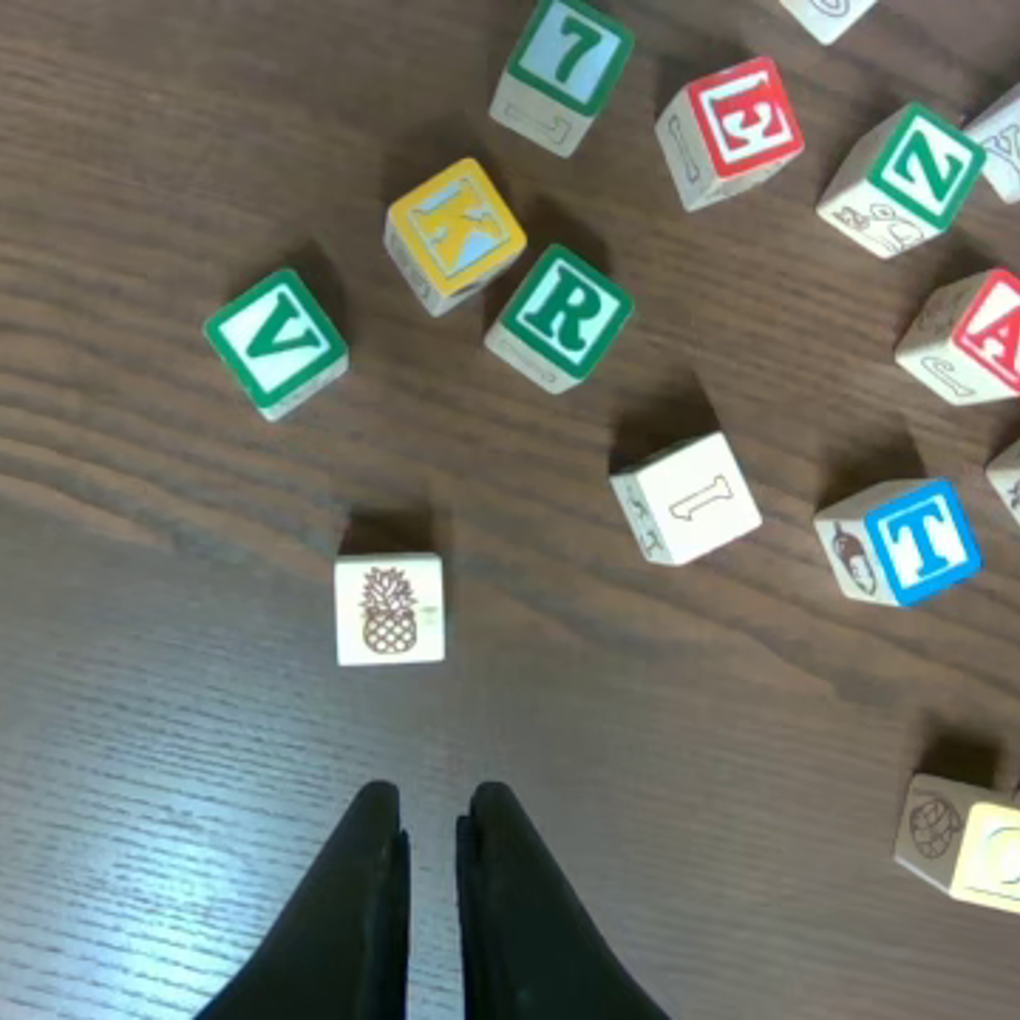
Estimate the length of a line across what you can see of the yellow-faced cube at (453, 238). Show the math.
True span ~ 3.3 cm
Edge pixels: (420, 189), (485, 285)
Span in the image = sqrt((485 - 420)**2 + (285 - 189)**2) = 116 px
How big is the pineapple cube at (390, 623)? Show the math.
True span ~ 2.9 cm
Edge pixels: (388, 557), (392, 662)
Span in the image = sqrt((392 - 388)**2 + (662 - 557)**2) = 105 px
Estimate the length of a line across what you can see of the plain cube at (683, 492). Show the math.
True span ~ 3.0 cm
Edge pixels: (666, 454), (709, 550)
Span in the image = sqrt((709 - 666)**2 + (550 - 454)**2) = 105 px
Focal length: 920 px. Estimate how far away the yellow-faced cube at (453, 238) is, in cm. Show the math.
Distance = focal length * true span / span in the image = 920 * 3.3 / 116 = 26.2 cm
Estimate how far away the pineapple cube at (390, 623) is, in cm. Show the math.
Distance = focal length * true span / span in the image = 920 * 2.9 / 105 = 25.4 cm
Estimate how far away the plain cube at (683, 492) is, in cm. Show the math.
Distance = focal length * true span / span in the image = 920 * 3.0 / 105 = 26.3 cm
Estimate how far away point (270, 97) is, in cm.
28.6
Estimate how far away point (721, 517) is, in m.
0.27
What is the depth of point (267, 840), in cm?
28.6
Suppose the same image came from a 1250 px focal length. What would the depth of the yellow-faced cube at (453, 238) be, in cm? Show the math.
Distance = focal length * true span / span in the image = 1250 * 3.3 / 116 = 35.6 cm
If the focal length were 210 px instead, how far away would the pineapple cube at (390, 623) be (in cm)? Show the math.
Distance = focal length * true span / span in the image = 210 * 2.9 / 105 = 5.8 cm
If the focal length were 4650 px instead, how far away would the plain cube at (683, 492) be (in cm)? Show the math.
Distance = focal length * true span / span in the image = 4650 * 3.0 / 105 = 132.9 cm
